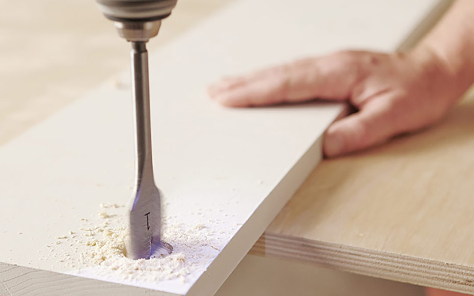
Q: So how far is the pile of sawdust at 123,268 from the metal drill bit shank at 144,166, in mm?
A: About 60mm
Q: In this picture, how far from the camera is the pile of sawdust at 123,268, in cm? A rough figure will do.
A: About 60cm
